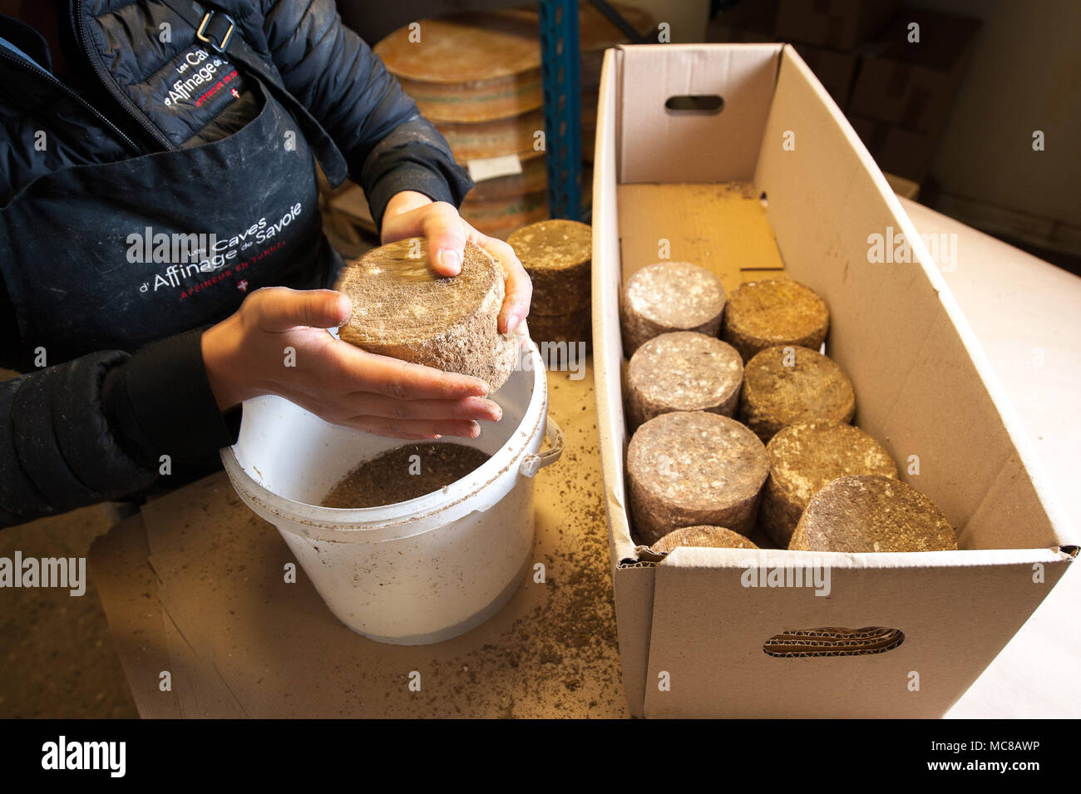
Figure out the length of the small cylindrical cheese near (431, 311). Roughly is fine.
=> 14 cm
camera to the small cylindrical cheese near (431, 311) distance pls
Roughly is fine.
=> 59 cm
